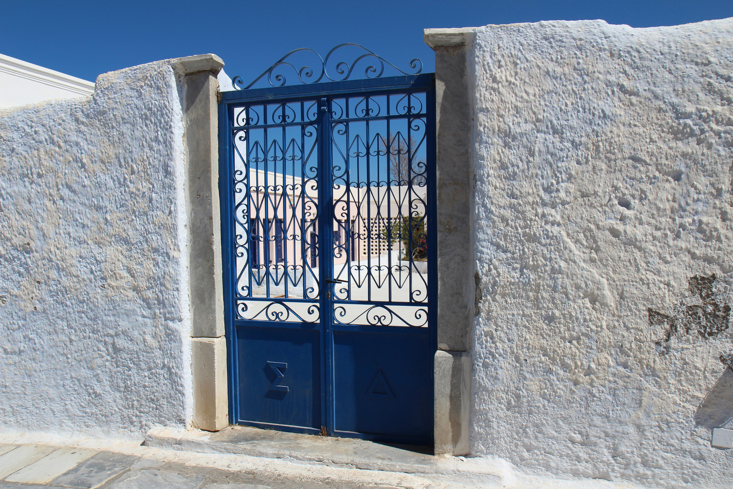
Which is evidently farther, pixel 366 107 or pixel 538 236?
pixel 366 107

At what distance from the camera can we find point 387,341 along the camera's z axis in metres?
3.05

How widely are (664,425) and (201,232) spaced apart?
10.1ft

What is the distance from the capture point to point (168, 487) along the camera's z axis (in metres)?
2.72

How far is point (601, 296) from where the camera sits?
8.23 feet

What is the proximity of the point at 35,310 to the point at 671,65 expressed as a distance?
14.8 ft

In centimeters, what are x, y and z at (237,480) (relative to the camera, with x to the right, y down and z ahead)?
(-80, 146, 279)

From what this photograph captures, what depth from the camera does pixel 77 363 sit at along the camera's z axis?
334 cm

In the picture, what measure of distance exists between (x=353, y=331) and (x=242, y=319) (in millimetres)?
846

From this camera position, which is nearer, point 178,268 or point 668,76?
point 668,76

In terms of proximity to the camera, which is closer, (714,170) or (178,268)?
(714,170)

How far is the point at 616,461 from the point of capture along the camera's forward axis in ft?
8.30

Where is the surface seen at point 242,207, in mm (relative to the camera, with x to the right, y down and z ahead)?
(-913, -274, 3312)

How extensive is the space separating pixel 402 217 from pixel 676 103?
1.67m

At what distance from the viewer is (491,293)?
265 centimetres

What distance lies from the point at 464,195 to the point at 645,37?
4.23ft

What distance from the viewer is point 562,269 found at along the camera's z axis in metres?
2.55

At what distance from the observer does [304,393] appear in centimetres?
323

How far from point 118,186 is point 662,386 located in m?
3.67

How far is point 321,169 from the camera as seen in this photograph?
3.12m

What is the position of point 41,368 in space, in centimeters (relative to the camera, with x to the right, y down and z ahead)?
(-246, 94, 341)
